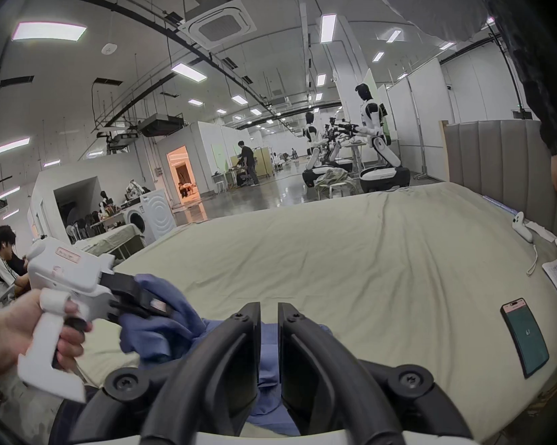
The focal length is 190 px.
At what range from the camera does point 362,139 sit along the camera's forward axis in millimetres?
3543

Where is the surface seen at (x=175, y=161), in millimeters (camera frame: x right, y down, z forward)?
(-4364, -2660, 7155)

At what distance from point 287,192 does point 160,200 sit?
259.7 cm

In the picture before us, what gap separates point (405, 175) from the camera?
83.89 inches

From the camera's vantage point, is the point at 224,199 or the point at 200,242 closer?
the point at 200,242

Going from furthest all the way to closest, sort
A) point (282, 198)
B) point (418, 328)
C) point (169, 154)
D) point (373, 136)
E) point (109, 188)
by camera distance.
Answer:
point (169, 154), point (109, 188), point (282, 198), point (373, 136), point (418, 328)

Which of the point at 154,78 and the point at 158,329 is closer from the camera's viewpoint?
the point at 158,329

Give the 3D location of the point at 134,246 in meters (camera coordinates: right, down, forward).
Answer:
(-1.689, 0.283, 1.811)

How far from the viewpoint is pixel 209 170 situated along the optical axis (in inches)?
277.50

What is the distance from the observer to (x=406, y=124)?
111.19 inches

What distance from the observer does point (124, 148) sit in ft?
19.269

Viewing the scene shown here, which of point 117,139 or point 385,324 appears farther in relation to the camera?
point 117,139

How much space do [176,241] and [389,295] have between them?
1.057 meters

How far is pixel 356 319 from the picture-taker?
11.63 inches

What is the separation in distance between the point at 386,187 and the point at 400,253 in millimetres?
2152

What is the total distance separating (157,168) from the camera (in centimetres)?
678.3

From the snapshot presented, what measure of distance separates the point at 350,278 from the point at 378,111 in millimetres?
2401

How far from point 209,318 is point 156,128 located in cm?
758.0

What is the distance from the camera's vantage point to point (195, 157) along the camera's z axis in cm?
692.3

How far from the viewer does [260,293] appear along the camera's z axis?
1.408ft

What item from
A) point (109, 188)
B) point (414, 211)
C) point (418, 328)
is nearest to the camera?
point (418, 328)

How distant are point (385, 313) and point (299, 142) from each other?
8.113m

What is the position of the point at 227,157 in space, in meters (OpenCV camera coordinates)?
(-2.221, -2.900, 7.939)
